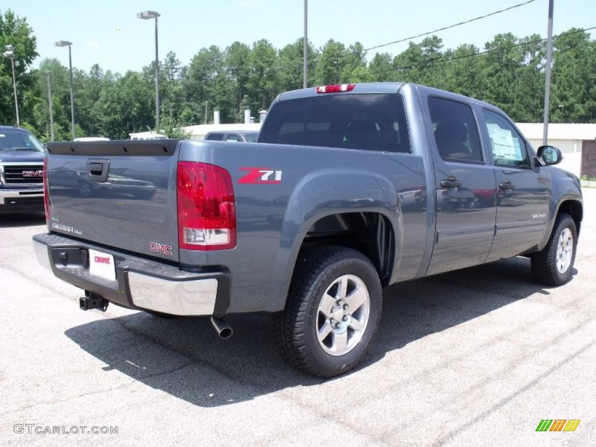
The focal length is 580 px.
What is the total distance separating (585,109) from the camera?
65812 millimetres

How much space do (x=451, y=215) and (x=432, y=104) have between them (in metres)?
0.88

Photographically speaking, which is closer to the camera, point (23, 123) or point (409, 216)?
point (409, 216)

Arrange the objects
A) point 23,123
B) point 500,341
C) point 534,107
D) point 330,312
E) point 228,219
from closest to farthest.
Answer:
point 228,219, point 330,312, point 500,341, point 23,123, point 534,107

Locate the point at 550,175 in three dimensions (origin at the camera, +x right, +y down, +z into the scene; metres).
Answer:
(2.57, -0.49, 5.94)

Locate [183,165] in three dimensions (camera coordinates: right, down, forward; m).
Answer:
(-0.59, -0.30, 3.00)

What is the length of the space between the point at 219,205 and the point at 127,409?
1266 mm

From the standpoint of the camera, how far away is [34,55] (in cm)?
4769

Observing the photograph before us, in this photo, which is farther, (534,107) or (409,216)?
(534,107)

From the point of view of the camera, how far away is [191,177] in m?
2.98

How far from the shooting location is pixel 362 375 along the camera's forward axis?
3789mm

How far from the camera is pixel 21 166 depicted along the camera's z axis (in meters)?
10.4

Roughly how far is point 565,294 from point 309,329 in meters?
3.72

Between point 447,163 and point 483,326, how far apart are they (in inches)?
57.3

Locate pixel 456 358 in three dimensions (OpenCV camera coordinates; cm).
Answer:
(111, 95, 411)

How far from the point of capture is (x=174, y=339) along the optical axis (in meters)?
4.39

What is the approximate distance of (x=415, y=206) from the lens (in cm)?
408

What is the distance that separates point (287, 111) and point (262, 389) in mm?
2593

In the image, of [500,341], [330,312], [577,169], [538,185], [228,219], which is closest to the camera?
[228,219]

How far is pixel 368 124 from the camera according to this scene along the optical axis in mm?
4559

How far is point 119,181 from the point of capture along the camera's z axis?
339 cm

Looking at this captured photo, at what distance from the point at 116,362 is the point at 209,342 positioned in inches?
27.4

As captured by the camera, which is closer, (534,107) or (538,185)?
(538,185)
